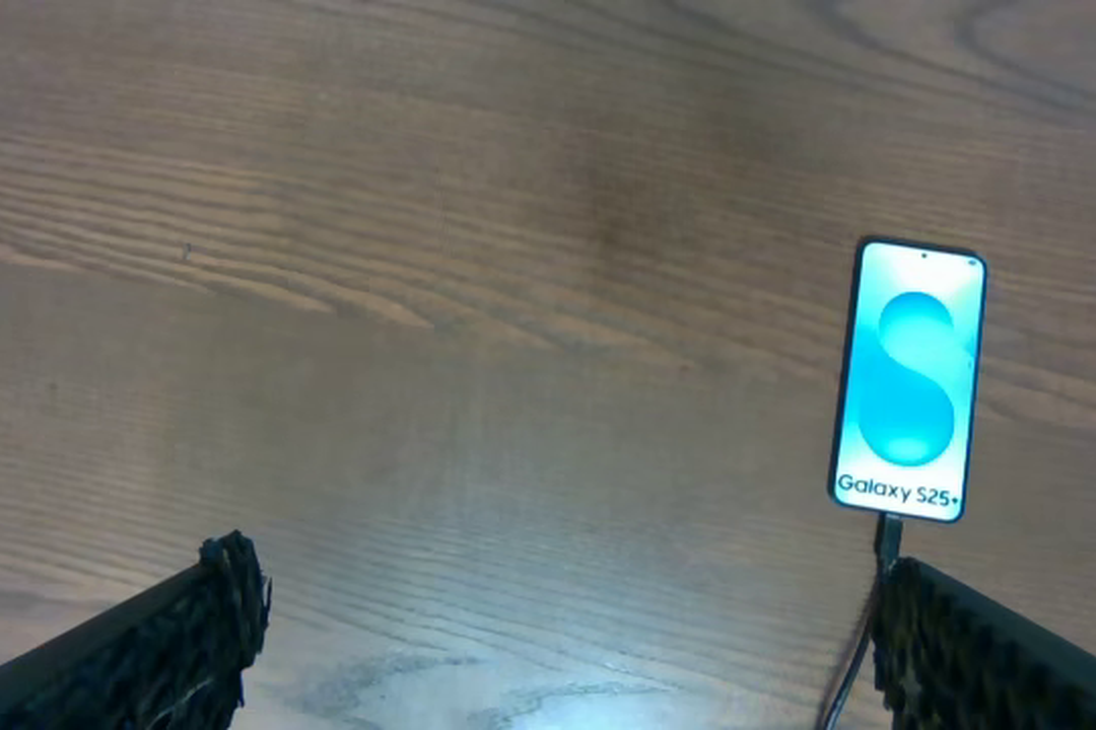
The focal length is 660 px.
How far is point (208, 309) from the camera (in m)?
0.40
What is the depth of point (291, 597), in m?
0.38
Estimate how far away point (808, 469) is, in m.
0.38
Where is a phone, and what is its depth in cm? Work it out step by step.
Position in the image: (904, 416)
Opposite edges: (894, 512), (926, 245)
Apparent span = √((926 - 894)² + (512 - 245)²) = 269 px
Physical span ≈ 15.8 cm
Depth = focal length · physical span / apparent span = 660 · 15.8 / 269 = 38.8 cm
